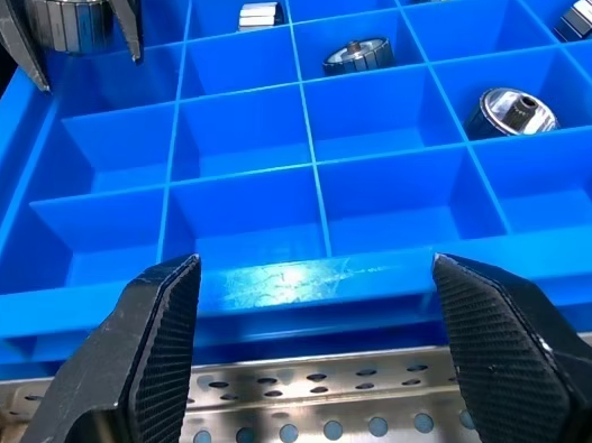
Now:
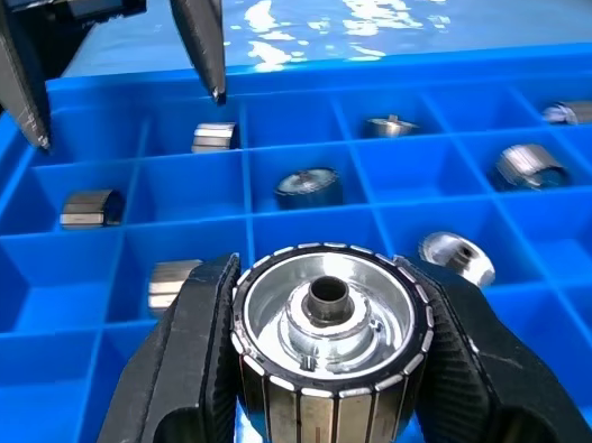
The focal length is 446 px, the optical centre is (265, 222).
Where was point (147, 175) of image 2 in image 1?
[195, 55]
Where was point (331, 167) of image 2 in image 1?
[383, 37]
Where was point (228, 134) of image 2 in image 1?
[271, 12]
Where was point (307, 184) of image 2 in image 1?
[356, 53]
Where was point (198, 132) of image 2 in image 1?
[243, 13]
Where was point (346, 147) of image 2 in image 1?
[397, 13]
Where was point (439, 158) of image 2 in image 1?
[498, 18]
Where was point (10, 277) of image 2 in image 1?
[76, 158]
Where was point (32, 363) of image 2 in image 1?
[107, 225]
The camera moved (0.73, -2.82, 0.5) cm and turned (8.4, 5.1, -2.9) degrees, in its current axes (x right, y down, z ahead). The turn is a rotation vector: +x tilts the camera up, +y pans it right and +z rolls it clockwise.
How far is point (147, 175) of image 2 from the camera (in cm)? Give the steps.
Same point in image 1: (195, 55)
Lens distortion: small
Corrected for the turn = (195, 55) rotated by (-8.4, -5.1, 2.9) degrees = (164, 120)
Disparity in y = 120 - 175 = -55 px
Pixels from centre = 120 - 222 = -102 px
Depth = (focal length · move down - pixels from centre · move ahead) / disparity = (446 · (-2.82) - (-102) · 0.5) / (-55) = (-1257.72 - (-51)) / (-55) = -1206.72 / (-55) = 21.9 cm
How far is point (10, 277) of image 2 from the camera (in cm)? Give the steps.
Same point in image 1: (76, 158)
Lens distortion: small
Corrected for the turn = (76, 158) rotated by (-8.4, -5.1, 2.9) degrees = (32, 212)
Disparity in y = 212 - 277 = -65 px
Pixels from centre = 212 - 222 = -10 px
Depth = (focal length · move down - pixels from centre · move ahead) / disparity = (446 · (-2.82) - (-10) · 0.5) / (-65) = (-1257.72 - (-5)) / (-65) = -1252.72 / (-65) = 19.3 cm
